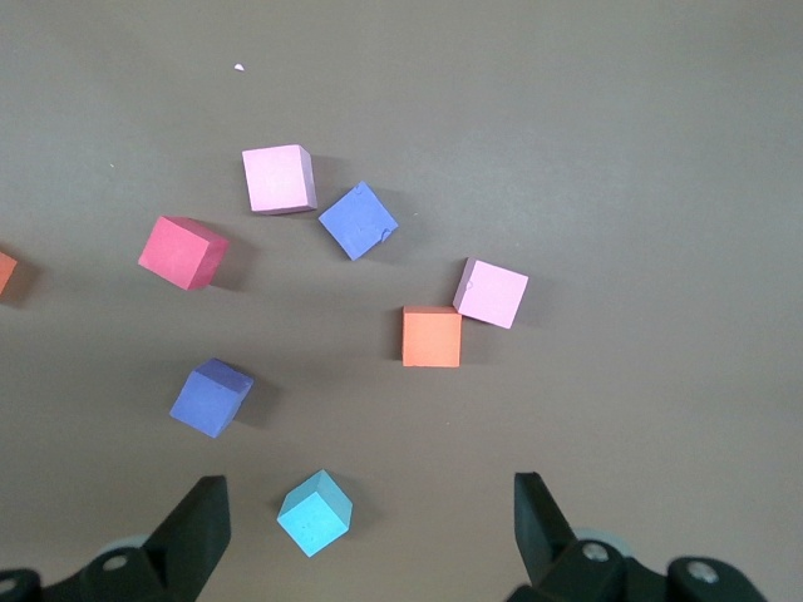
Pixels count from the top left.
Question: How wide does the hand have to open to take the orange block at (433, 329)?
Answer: 6.2 cm.

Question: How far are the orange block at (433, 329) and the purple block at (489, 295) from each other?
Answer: 7.0 cm.

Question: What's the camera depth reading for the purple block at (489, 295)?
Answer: 51.8 cm.

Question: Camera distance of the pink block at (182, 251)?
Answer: 51.3 cm.

